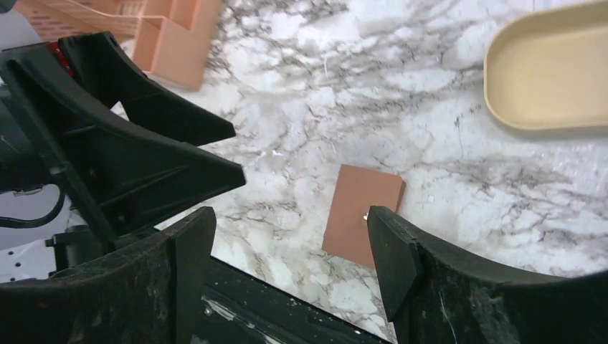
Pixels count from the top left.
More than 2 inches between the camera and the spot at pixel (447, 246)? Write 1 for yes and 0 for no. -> 1
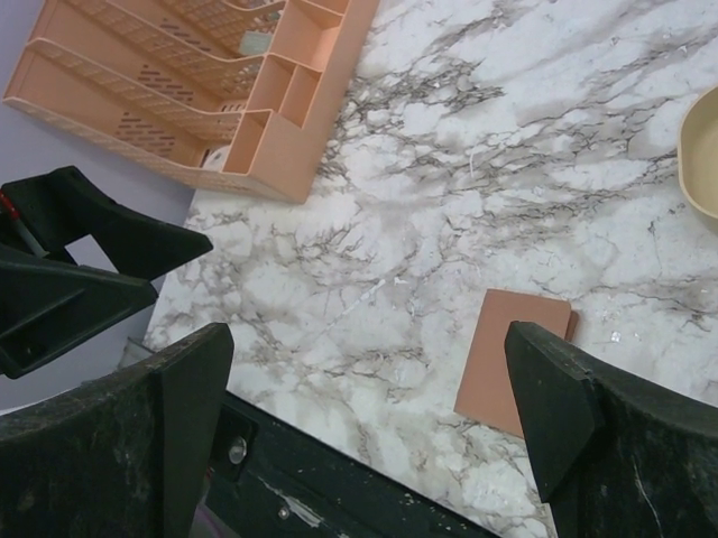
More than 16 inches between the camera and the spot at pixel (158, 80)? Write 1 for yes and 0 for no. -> 1
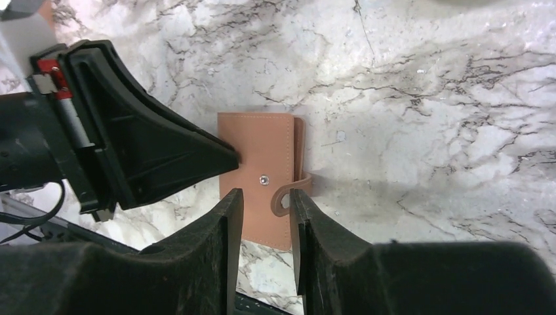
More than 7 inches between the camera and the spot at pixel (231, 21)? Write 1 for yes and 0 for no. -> 1
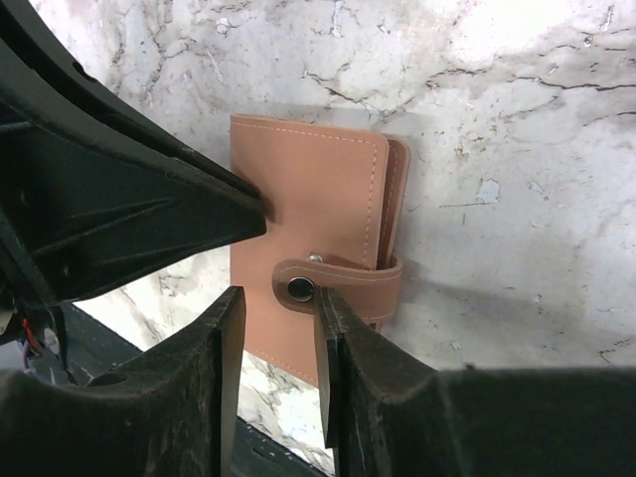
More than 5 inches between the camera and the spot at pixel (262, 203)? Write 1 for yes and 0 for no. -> 1
